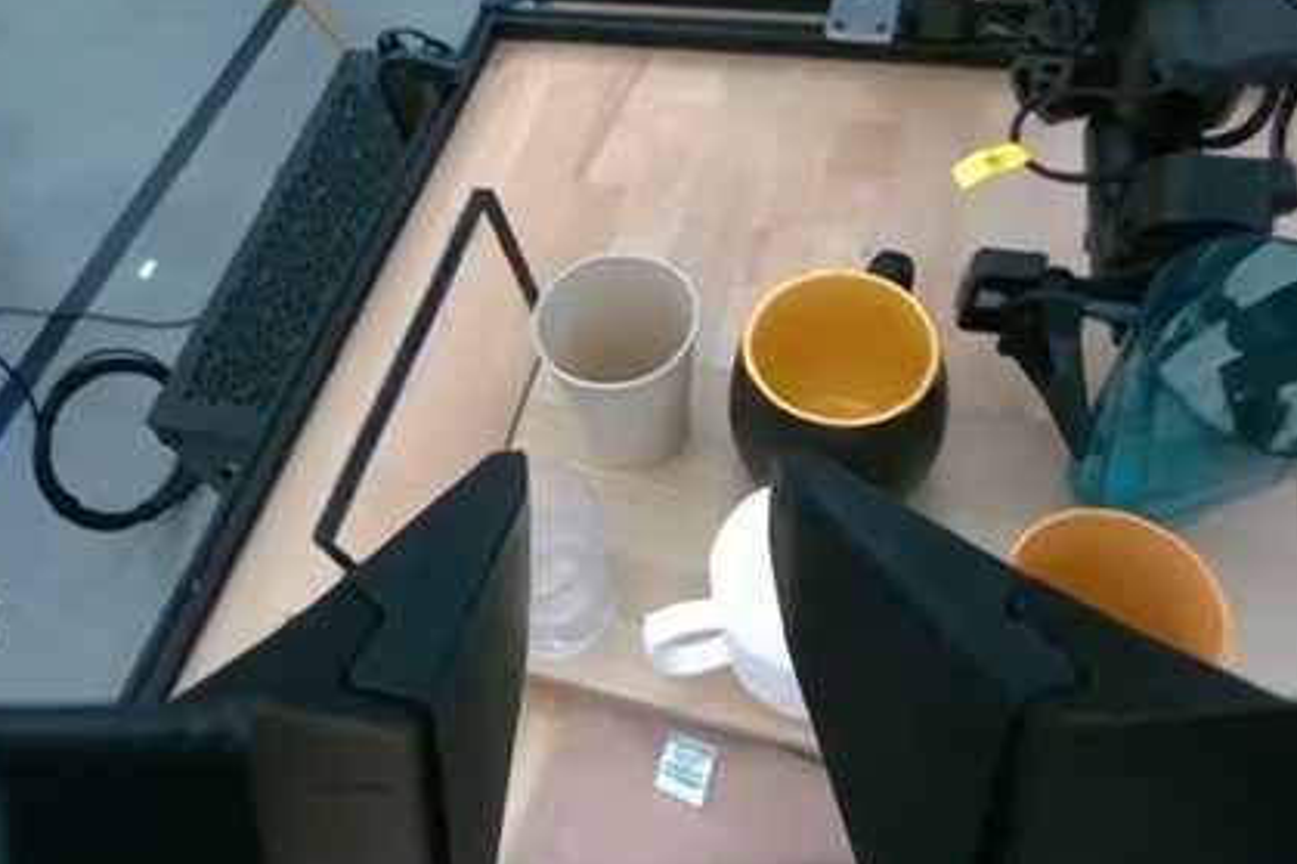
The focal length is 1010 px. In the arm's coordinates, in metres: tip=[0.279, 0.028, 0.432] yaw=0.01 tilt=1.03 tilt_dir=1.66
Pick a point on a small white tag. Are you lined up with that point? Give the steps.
Small white tag: at (685, 763)
Going straight down, the gripper lands: below the picture
Gap right in the picture: about -0.010 m
Gap up in the picture: about 0.090 m
Picture right, in the arm's axes = (cos(yaw), sin(yaw)) = (cos(0.01), sin(0.01)) = (1.000, 0.010)
Picture up, in the arm's axes = (-sin(yaw), cos(yaw)) = (-0.010, 1.000)
Move = gap right * picture right + gap up * picture up = -0.010 * (1.000, 0.010) + 0.090 * (-0.010, 1.000) = (-0.011, 0.090) m
New position = tip + move = (0.279, 0.028) + (-0.011, 0.090) = (0.268, 0.118) m
Distance to move = sqrt((-0.011)^2 + 0.090^2) = 0.091 m
Lined up (within 0.02 m)? 0.091 >= 0.02, so no
